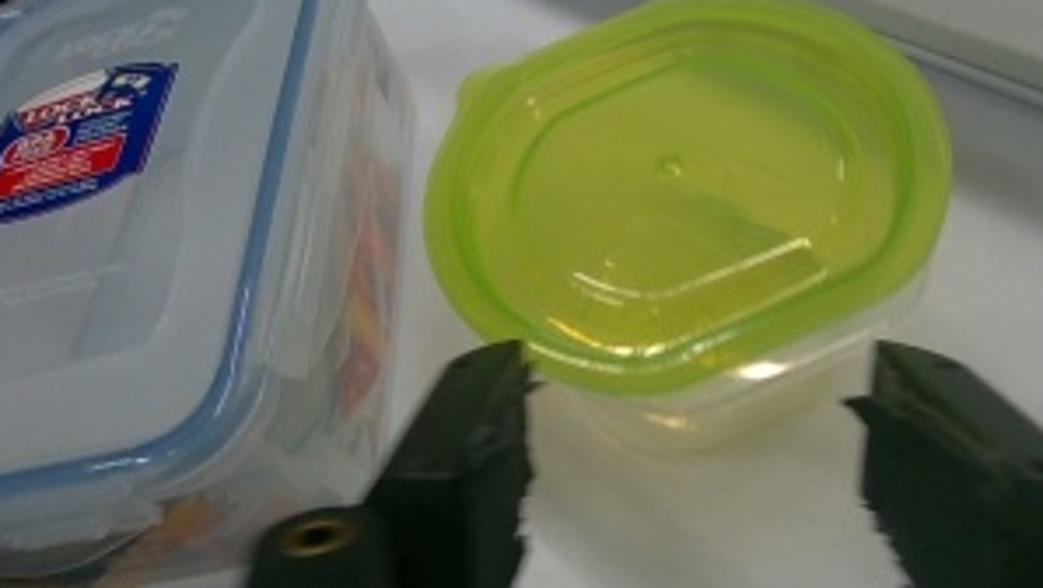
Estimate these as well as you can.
In reality, the lime lid is 10 cm wide.
